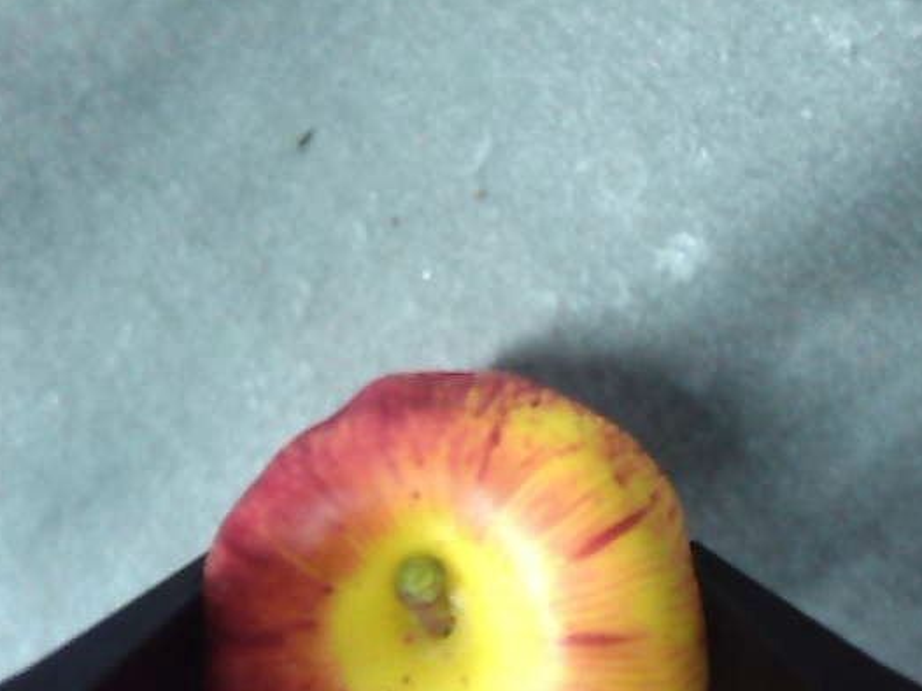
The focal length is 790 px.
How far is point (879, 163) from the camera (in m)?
0.141
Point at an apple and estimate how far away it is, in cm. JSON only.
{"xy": [454, 590], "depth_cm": 9.4}
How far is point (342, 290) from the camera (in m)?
0.159
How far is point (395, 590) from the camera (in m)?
0.094
